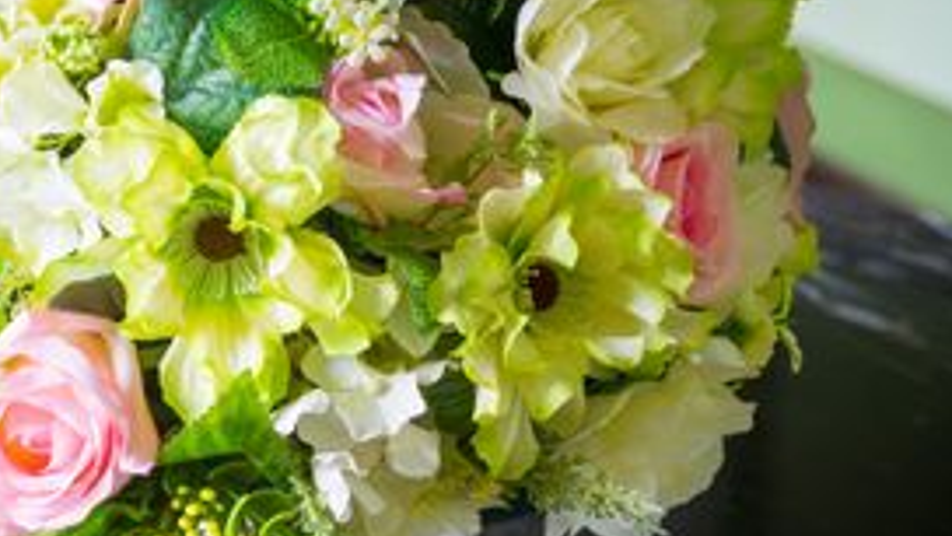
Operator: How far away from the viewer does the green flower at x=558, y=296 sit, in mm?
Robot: 1011mm
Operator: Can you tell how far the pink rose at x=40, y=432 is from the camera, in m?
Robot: 0.988m
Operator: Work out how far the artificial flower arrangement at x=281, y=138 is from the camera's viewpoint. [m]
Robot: 0.965m
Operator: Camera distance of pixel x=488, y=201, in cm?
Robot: 98.2cm
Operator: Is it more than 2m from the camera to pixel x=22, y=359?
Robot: no
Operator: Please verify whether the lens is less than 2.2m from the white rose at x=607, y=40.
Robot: yes
